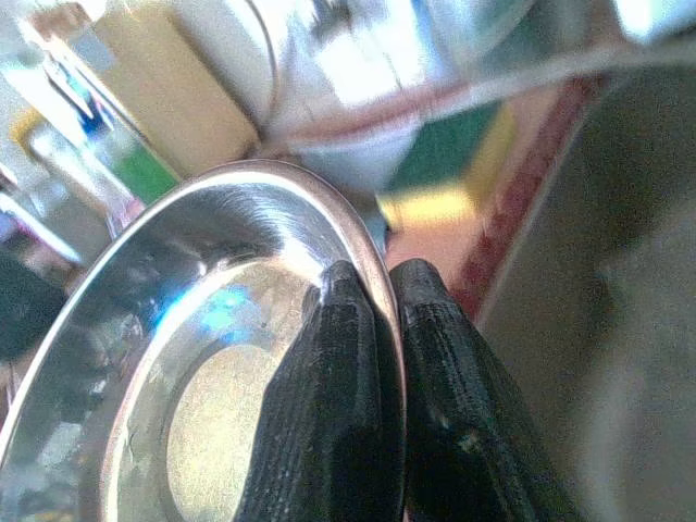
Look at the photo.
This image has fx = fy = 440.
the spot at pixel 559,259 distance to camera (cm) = 27
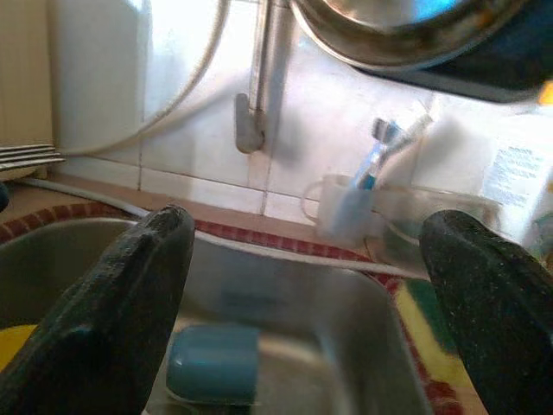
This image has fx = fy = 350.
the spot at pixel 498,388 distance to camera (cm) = 7
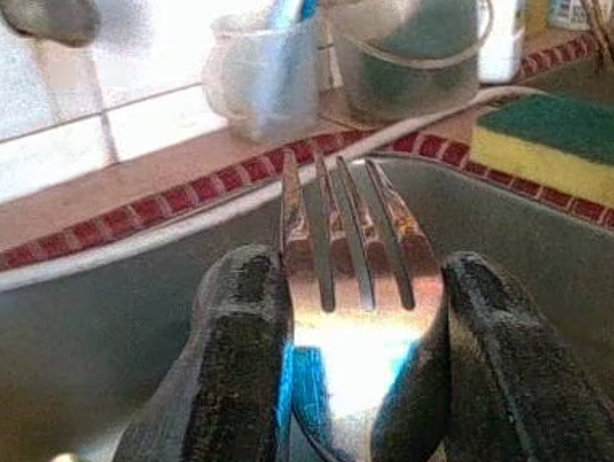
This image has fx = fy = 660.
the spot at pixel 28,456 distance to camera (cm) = 37
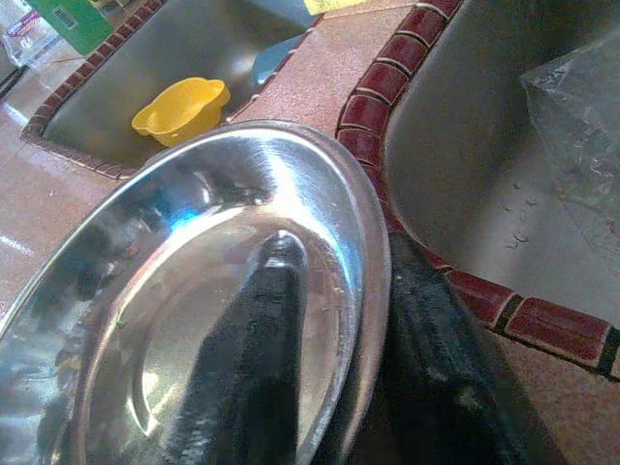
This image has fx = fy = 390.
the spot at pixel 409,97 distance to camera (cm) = 17
